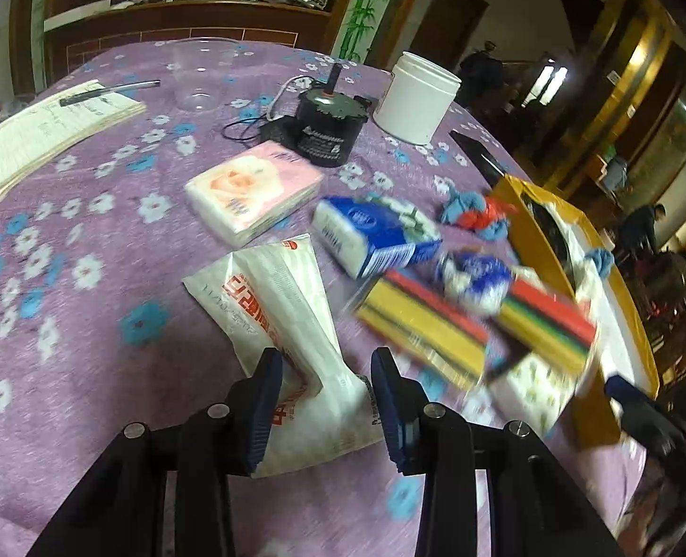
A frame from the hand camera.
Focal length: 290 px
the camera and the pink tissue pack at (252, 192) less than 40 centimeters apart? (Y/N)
Y
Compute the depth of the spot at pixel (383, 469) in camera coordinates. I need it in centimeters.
I'd say 11.9 centimeters.
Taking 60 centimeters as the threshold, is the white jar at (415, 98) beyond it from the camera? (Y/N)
N
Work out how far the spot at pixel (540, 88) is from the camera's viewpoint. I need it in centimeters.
247.1 centimeters.
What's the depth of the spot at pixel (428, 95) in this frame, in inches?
I'd estimate 11.0 inches.
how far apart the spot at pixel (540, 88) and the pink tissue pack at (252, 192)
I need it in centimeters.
Best guess: 422.2 centimeters.
